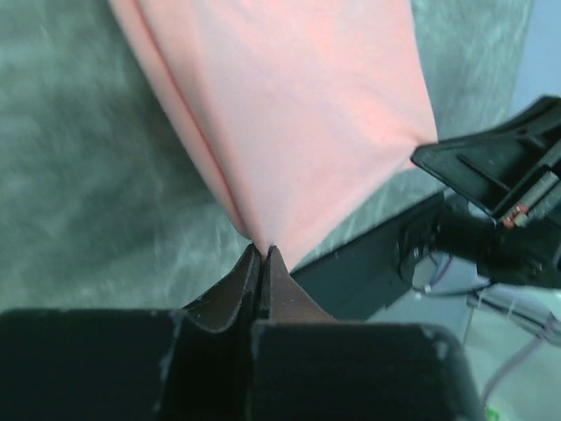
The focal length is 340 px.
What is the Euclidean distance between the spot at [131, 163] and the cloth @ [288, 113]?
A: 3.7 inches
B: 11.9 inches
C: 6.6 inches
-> A: 3.7 inches
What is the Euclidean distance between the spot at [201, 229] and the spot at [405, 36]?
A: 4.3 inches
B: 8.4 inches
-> B: 8.4 inches
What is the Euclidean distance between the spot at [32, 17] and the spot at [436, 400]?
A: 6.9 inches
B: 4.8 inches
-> A: 6.9 inches
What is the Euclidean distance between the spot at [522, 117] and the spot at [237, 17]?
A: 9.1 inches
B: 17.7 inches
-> A: 9.1 inches
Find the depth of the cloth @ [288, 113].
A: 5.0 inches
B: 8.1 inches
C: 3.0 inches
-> B: 8.1 inches
